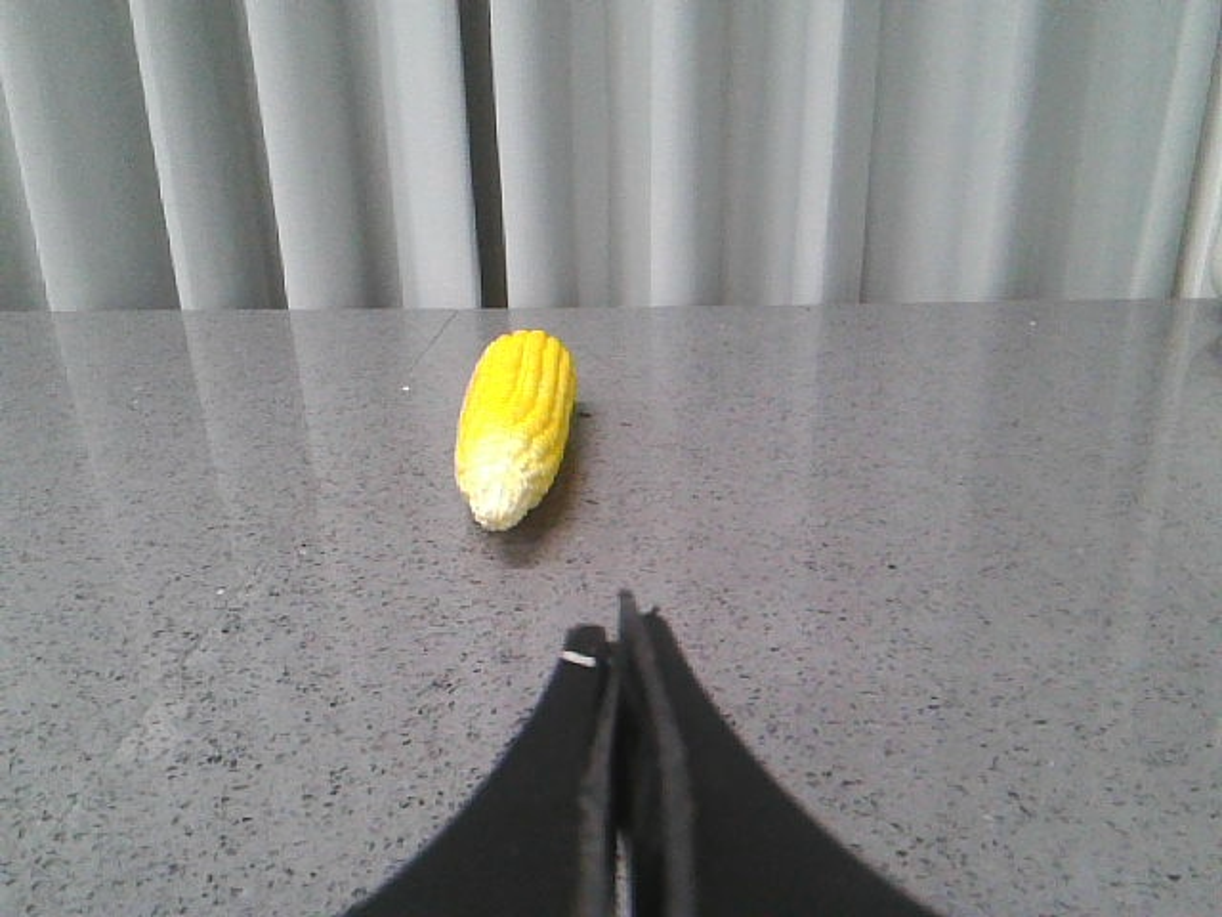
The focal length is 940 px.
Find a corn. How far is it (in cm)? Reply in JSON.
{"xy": [516, 425], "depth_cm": 37.6}
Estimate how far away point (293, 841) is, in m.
0.228
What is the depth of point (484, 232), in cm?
74.3
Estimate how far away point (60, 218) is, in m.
0.731
